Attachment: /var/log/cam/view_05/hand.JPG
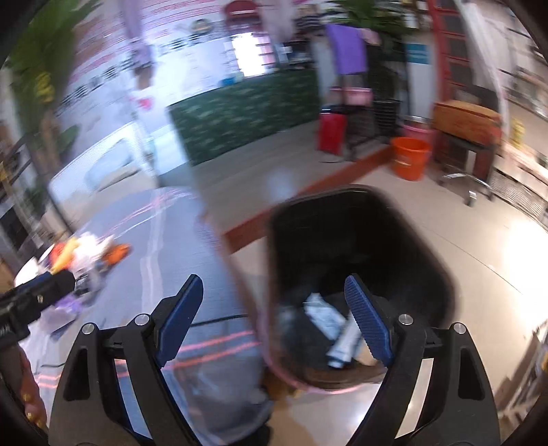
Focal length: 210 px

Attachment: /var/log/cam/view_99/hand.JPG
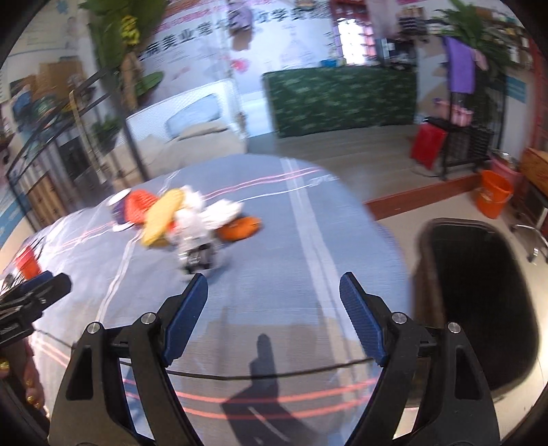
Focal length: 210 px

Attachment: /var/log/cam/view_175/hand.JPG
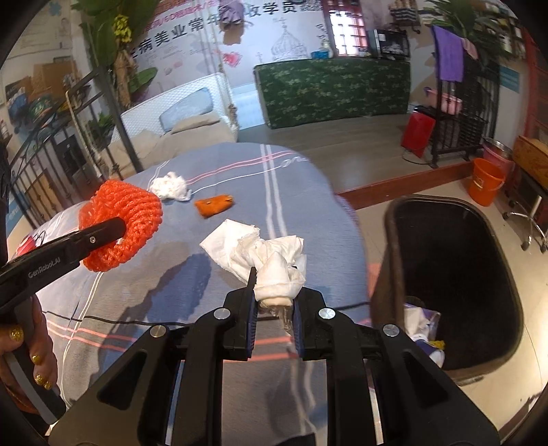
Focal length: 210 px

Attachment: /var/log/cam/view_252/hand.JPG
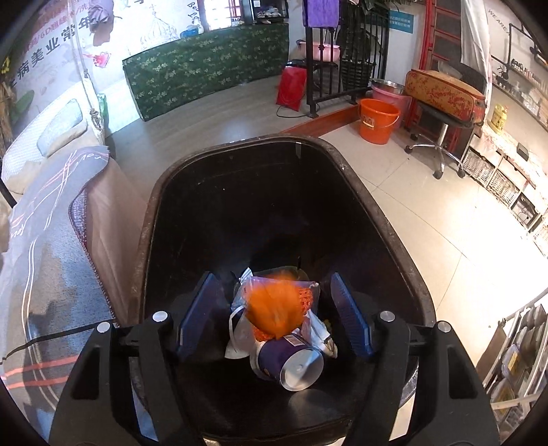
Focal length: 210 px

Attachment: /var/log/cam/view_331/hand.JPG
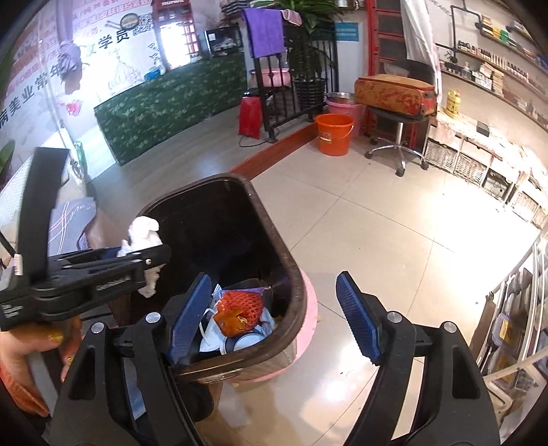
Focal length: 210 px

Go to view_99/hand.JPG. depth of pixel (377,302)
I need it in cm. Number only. 8
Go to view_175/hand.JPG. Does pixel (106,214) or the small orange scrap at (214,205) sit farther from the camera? small orange scrap at (214,205)
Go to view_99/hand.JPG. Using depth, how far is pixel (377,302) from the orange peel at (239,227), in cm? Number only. 22
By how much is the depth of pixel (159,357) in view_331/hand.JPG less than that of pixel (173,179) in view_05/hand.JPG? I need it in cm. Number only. 196
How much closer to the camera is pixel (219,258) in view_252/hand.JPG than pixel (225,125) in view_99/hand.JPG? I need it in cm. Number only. 109
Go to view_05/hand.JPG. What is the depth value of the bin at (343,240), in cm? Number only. 39
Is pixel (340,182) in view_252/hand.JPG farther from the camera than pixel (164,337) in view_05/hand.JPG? yes
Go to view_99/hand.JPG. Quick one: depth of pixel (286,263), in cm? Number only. 22
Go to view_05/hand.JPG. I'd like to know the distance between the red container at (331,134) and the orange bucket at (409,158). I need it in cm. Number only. 62
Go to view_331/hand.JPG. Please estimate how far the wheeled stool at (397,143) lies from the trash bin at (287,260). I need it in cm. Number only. 149
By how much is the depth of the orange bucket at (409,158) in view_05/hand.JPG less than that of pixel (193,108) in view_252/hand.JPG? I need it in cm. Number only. 43
